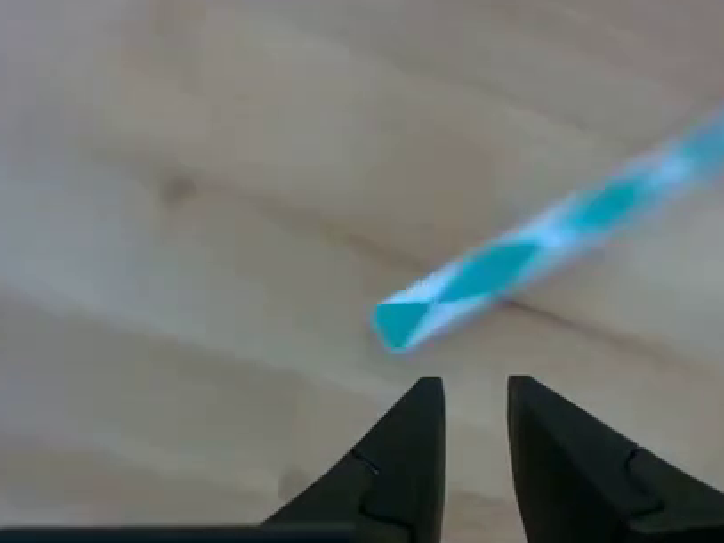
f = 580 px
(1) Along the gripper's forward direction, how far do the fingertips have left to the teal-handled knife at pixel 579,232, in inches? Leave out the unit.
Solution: 2.4
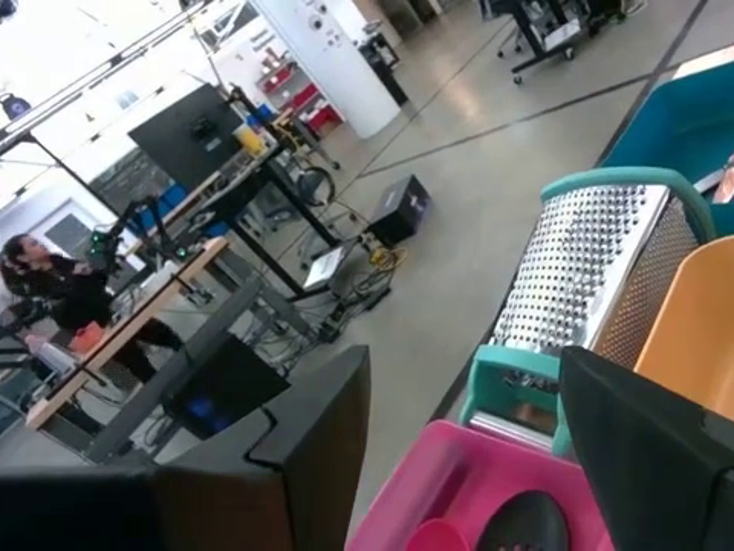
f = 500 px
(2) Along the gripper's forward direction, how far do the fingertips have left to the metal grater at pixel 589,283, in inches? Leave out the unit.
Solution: 10.3
